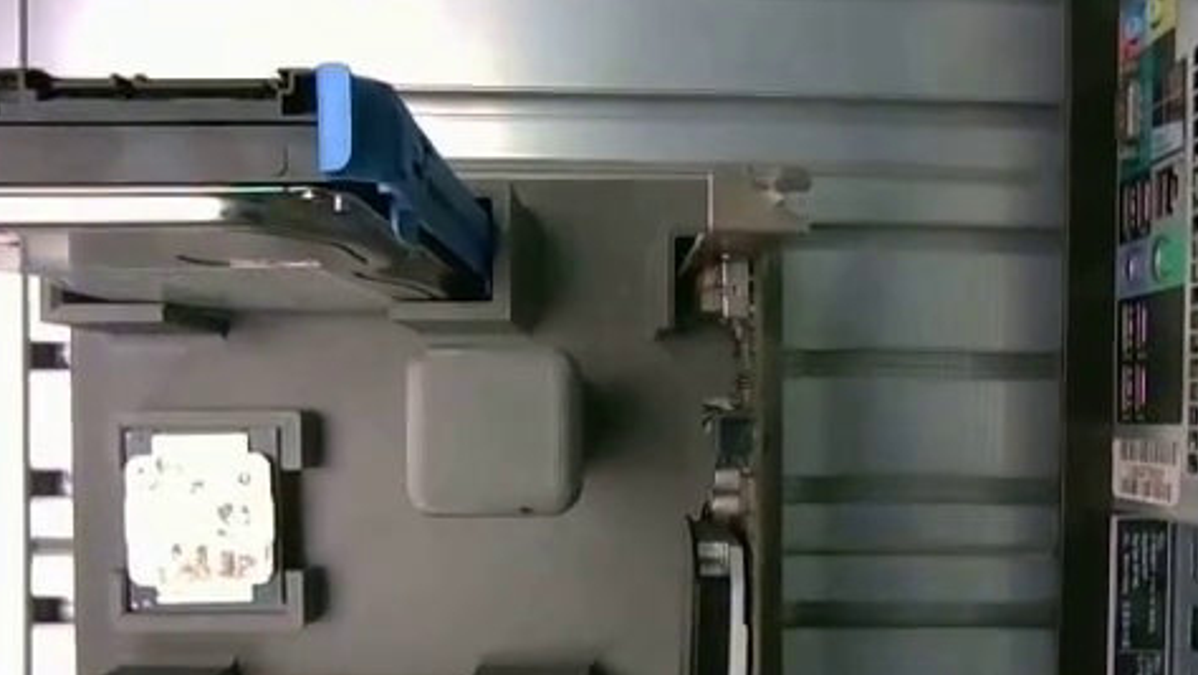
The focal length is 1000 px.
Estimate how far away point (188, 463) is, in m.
0.29
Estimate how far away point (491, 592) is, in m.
0.31
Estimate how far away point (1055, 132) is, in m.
0.31
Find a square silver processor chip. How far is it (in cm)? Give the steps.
Position in the image: (200, 491)
Edge pixels: (200, 433), (200, 602)
Span in pixels = 602 - 433 = 169 px
True span ≈ 5.0 cm
Depth = focal length · true span / span in pixels = 1000 · 5.0 / 169 = 29.6 cm
